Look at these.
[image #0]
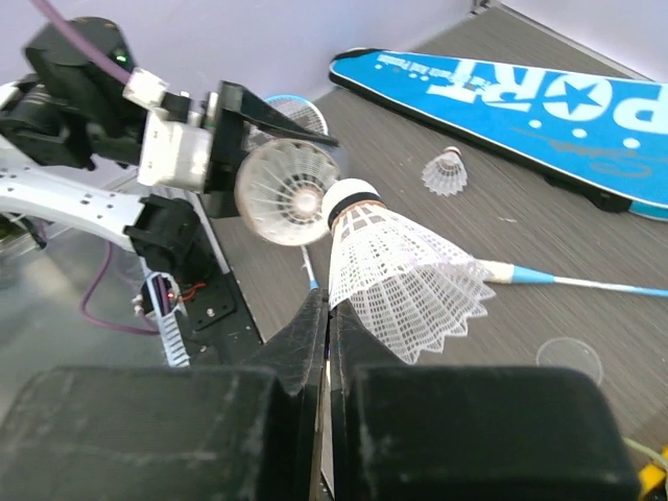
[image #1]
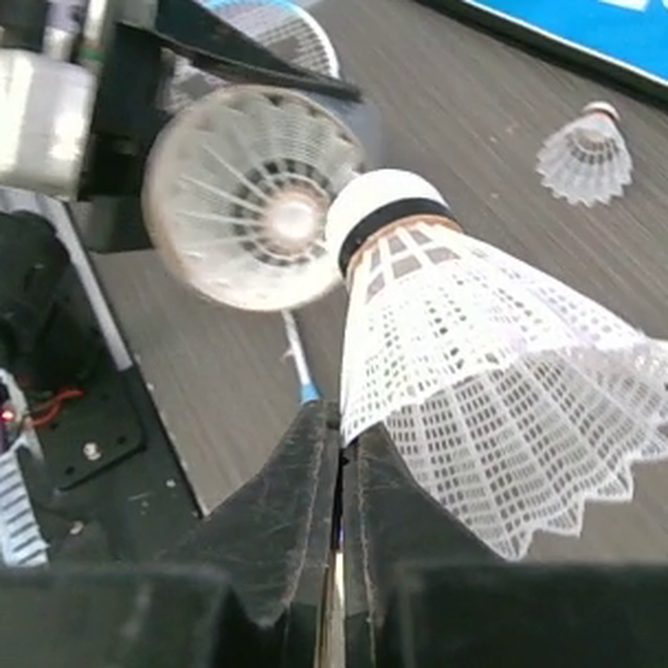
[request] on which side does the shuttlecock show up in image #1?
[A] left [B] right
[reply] B
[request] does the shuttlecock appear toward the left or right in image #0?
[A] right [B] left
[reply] A
